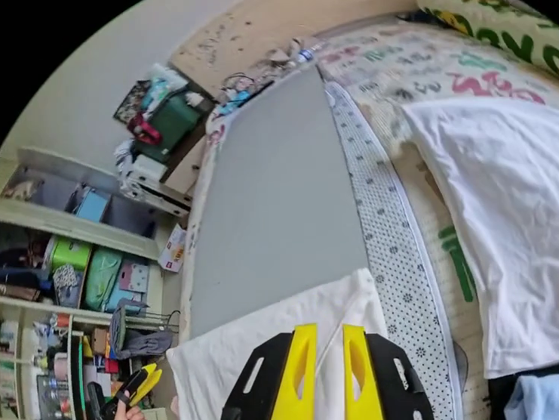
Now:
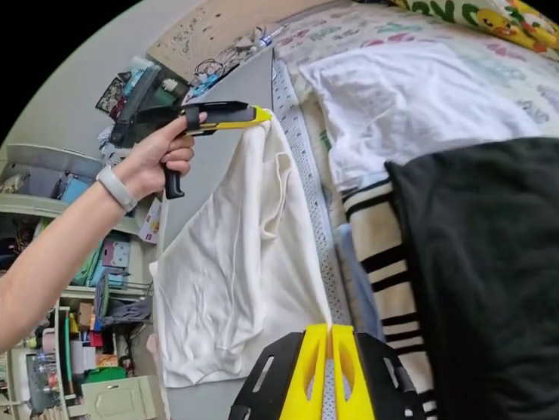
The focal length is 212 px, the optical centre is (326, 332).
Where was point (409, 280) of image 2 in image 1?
out of view
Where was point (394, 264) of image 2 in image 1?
out of view
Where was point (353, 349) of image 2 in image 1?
moved
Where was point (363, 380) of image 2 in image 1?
moved
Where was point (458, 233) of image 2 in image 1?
out of view
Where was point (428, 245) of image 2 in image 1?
out of view
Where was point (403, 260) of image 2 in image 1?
out of view
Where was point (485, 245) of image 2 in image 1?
out of view
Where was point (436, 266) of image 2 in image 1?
out of view
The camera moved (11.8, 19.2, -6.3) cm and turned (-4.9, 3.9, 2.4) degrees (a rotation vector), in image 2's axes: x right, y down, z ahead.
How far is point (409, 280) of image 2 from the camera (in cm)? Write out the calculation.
Same point in image 1: out of view, so can't triangulate
Depth by eye ≈ 15.5 cm
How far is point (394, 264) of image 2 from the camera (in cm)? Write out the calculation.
Same point in image 1: out of view, so can't triangulate
Depth by eye ≈ 15.6 cm
